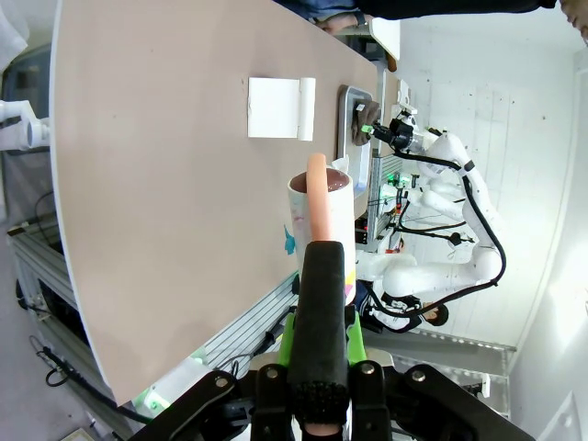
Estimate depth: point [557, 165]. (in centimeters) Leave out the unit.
287.3
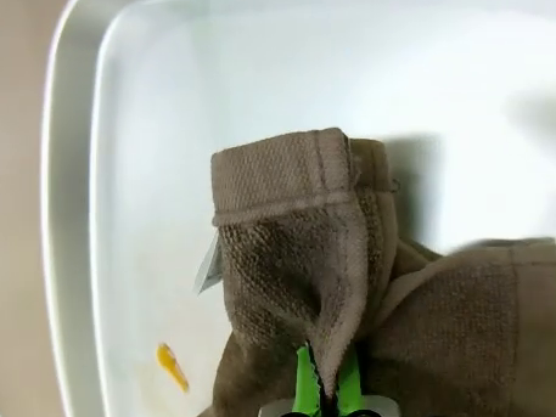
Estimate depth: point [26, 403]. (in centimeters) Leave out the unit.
39.4
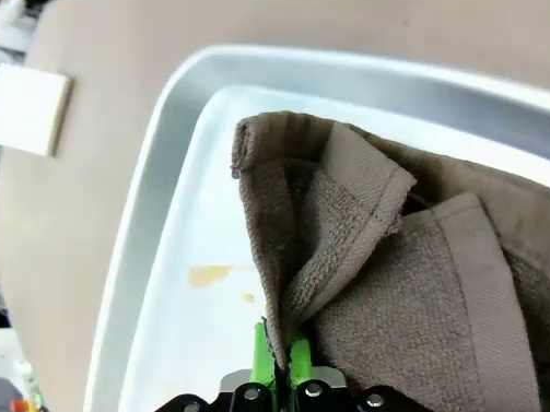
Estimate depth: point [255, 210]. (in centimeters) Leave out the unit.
12.7
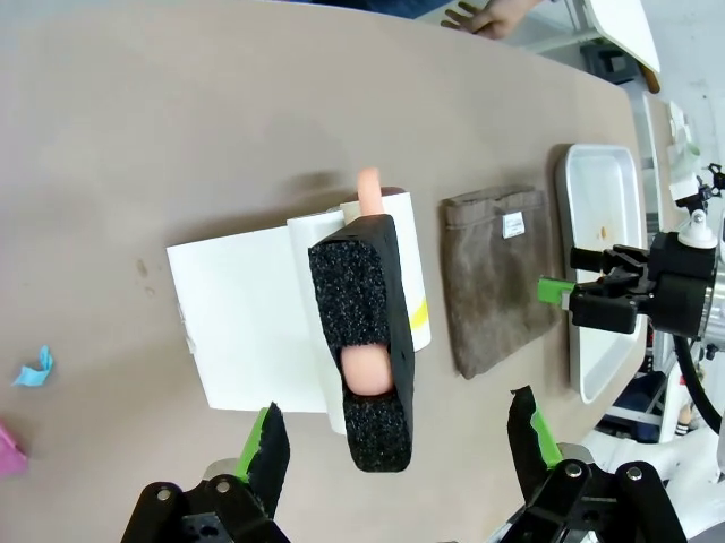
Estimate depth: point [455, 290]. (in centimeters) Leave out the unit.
35.2
